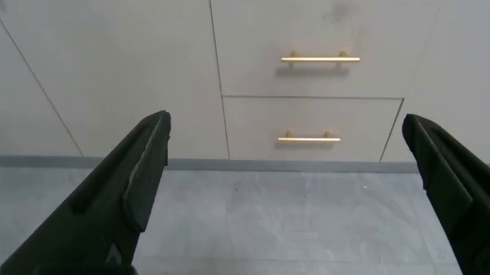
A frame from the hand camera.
Physically, the drawer at (358, 120) is about 44.0 cm in length.
The direct distance between the gold handle at (344, 58) and the drawer at (358, 120) works out to 20.6 cm.
The distance from the camera to the drawer at (358, 120) comes out to 79.7 cm.
As far as I can tell, the gold handle at (344, 58) is 65.2 cm from the camera.
